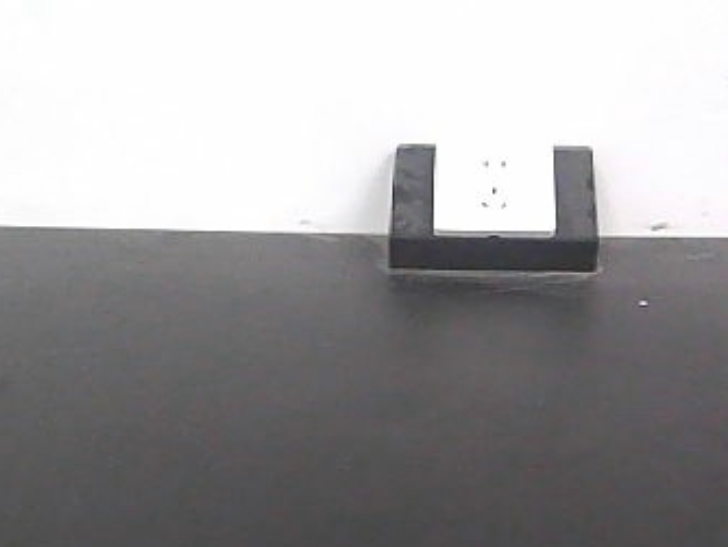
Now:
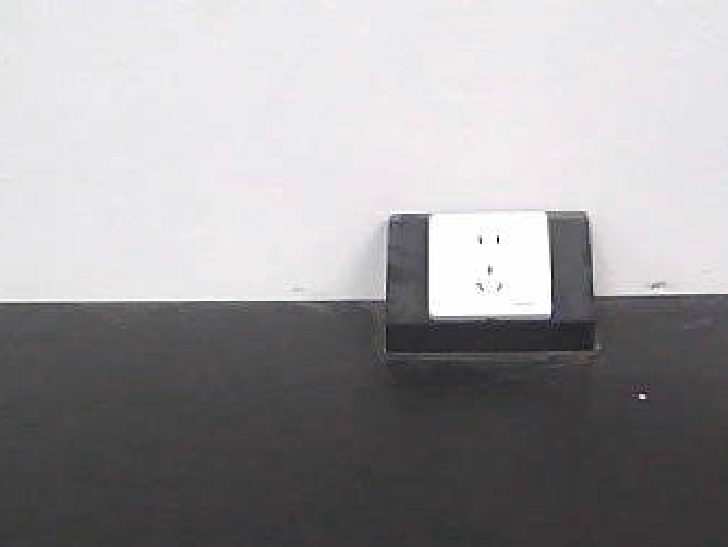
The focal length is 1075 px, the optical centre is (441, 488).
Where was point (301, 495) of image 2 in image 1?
[301, 363]
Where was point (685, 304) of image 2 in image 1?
[685, 242]
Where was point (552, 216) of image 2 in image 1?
[557, 149]
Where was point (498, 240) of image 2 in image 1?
[502, 164]
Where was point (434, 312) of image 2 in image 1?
[438, 227]
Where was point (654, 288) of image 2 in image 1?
[656, 230]
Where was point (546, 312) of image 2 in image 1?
[549, 231]
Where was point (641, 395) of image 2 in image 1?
[643, 302]
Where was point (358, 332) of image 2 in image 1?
[362, 255]
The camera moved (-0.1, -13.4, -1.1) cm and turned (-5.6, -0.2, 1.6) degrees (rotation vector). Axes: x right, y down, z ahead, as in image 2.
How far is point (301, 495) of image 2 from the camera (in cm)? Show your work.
Match in image 1: (301, 363)
Lens distortion: small
With the camera's turn undone = (301, 363) rotated by (5.6, 0.2, -1.6) degrees = (298, 259)
Shift in y = 259 - 495 = -236 px
Pixels from centre = 259 - 488 = -229 px
Depth = (focal length · move down - pixels from centre · move ahead) / shift = (1075 · (-13.4) - (-229) · (-1.1)) / (-236) = (-14405 - 251.9) / (-236) = -14656.9 / (-236) = 62.1 cm
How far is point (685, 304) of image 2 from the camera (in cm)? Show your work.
Match in image 1: (685, 242)
Lens distortion: small
With the camera's turn undone = (685, 242) rotated by (5.6, 0.2, -1.6) degrees = (687, 121)
Shift in y = 121 - 304 = -183 px
Pixels from centre = 121 - 488 = -367 px
Depth = (focal length · move down - pixels from centre · move ahead) / shift = (1075 · (-13.4) - (-367) · (-1.1)) / (-183) = (-14405 - 403.7) / (-183) = -14808.7 / (-183) = 80.9 cm
